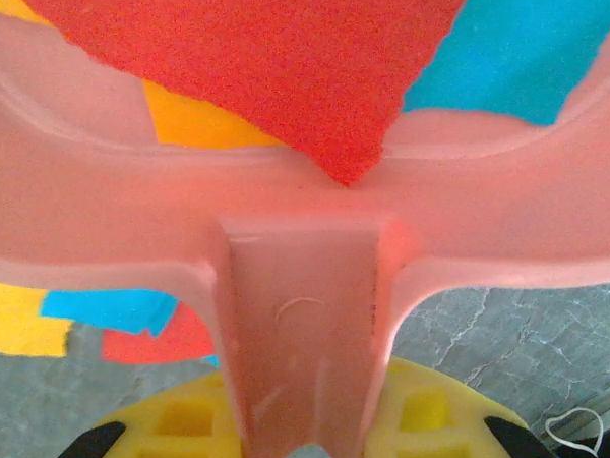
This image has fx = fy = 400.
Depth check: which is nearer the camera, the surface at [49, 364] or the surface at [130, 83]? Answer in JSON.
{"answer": "surface at [130, 83]"}
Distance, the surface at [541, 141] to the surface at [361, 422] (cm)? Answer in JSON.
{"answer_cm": 5.9}
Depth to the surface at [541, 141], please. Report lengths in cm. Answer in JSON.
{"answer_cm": 7.1}
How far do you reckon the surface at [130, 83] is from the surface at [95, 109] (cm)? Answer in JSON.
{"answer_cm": 0.9}
